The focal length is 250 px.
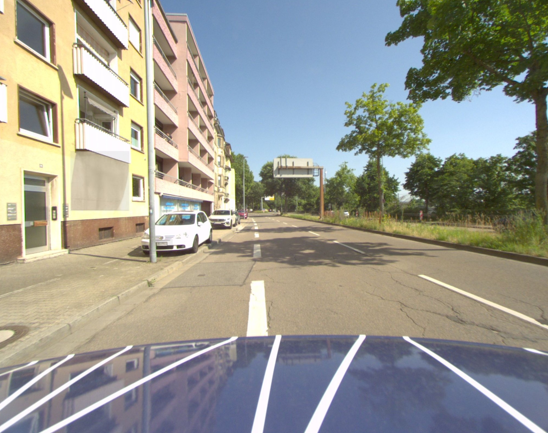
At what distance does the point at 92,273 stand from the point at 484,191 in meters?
32.6

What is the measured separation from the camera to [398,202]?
4396 centimetres

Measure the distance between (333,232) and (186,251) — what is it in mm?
12117

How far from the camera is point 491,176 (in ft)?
82.2

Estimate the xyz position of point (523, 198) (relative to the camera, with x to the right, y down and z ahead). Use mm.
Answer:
(21060, -1506, 20475)

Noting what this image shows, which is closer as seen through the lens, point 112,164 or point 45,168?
point 45,168

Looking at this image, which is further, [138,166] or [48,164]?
[138,166]

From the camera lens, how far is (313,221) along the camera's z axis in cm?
3040

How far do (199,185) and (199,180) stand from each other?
0.57 meters

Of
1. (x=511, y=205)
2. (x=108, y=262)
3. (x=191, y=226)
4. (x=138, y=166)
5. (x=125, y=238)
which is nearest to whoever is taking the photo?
(x=108, y=262)

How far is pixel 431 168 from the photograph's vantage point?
29.6 meters

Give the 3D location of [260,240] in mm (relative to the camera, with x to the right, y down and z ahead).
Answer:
(-746, 1280, 13532)

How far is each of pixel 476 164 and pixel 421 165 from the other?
18.4 ft

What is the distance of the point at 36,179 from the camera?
7.95 meters

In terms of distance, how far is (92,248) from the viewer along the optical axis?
10104mm

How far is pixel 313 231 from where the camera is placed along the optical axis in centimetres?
1840

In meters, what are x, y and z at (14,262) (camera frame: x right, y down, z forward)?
(-7.23, 1.28, 7.09)

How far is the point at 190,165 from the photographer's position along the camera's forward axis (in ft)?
74.6

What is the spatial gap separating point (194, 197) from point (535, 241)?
24046 millimetres

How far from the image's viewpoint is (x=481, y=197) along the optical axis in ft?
85.0

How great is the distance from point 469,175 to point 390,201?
654 inches

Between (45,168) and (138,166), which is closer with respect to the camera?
(45,168)

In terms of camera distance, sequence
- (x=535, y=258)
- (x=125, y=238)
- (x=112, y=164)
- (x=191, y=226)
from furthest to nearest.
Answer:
(x=125, y=238) > (x=112, y=164) > (x=191, y=226) > (x=535, y=258)
